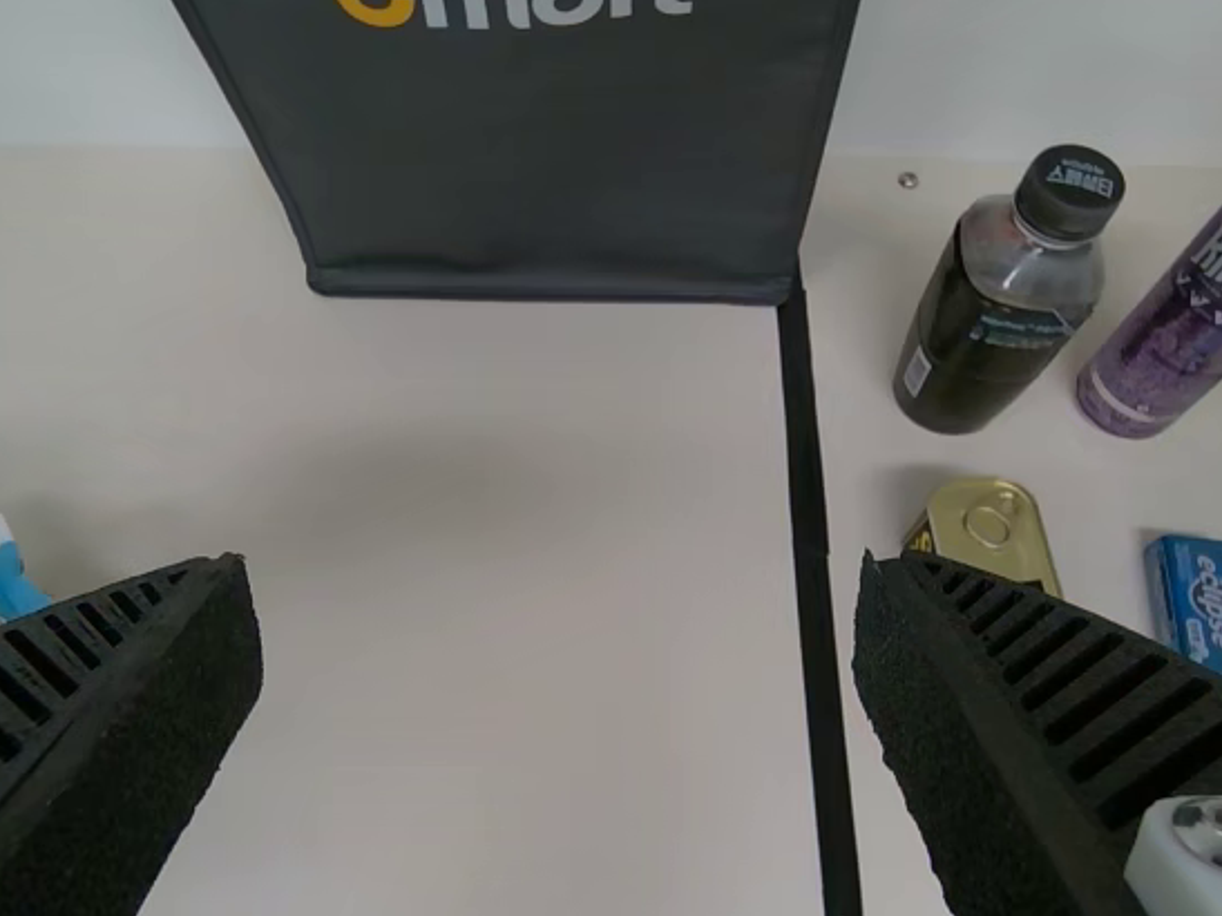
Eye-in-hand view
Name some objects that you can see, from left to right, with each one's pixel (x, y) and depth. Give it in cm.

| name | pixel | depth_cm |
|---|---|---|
| gold tin can | [993, 526] | 43.1 |
| dark plastic bottle | [1017, 275] | 39.5 |

